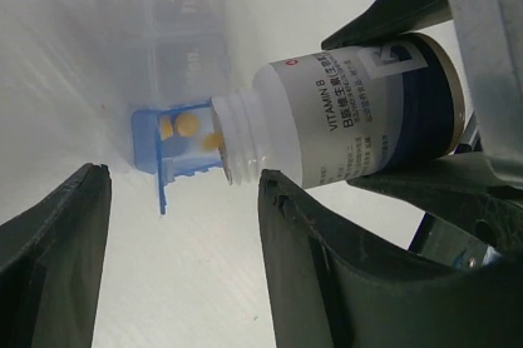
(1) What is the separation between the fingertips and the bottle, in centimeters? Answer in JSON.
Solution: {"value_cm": 6.0}
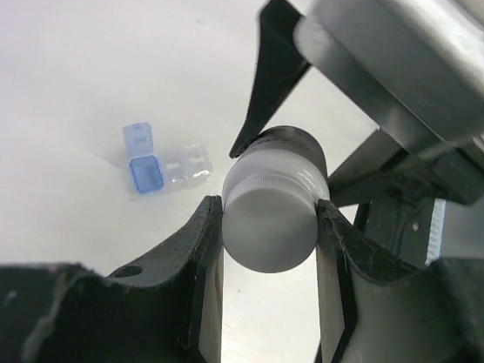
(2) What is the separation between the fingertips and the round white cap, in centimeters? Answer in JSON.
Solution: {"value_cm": 1.8}
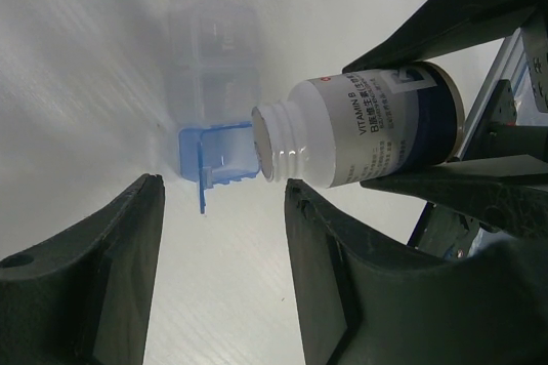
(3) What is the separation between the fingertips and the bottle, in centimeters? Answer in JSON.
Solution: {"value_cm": 5.6}
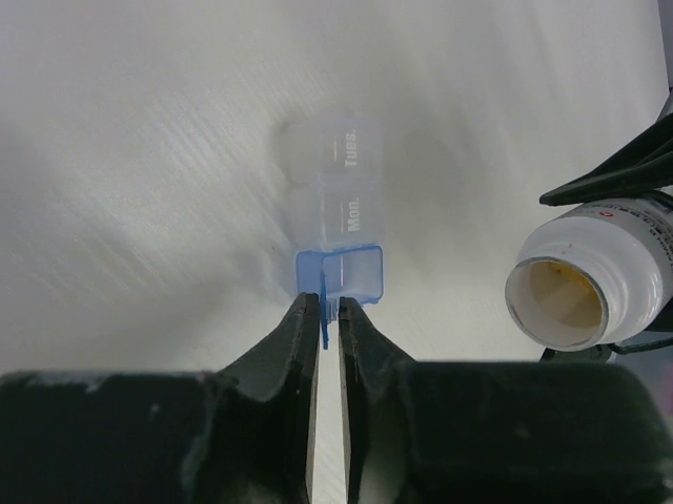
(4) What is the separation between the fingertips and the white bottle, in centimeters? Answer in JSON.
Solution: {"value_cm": 8.7}
